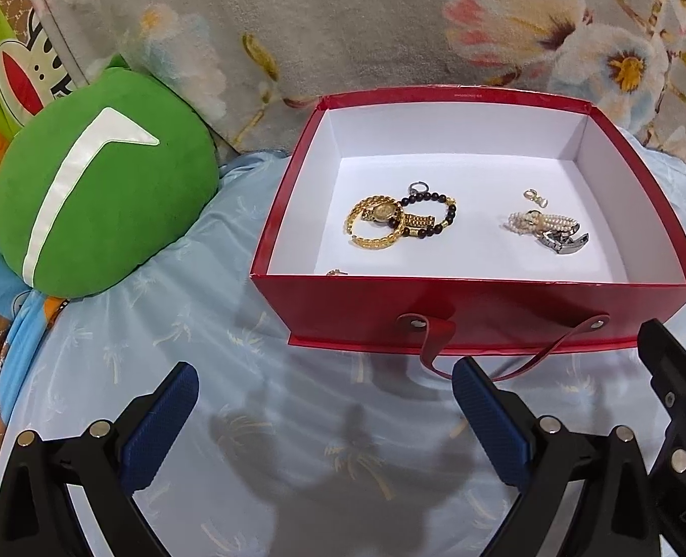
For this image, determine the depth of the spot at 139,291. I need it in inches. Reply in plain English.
The spot at 139,291 lies at roughly 12.2 inches from the camera.
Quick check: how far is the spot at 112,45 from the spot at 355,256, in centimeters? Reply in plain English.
The distance from the spot at 112,45 to the spot at 355,256 is 46.6 centimeters.
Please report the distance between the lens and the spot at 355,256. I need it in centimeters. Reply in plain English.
Looking through the camera, the spot at 355,256 is about 28.3 centimeters away.
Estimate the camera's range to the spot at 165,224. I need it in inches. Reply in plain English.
In this image, the depth of the spot at 165,224 is roughly 13.6 inches.
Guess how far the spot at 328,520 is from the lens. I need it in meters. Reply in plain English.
Along the camera's viewing axis, the spot at 328,520 is 0.151 meters out.
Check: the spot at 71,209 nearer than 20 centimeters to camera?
no
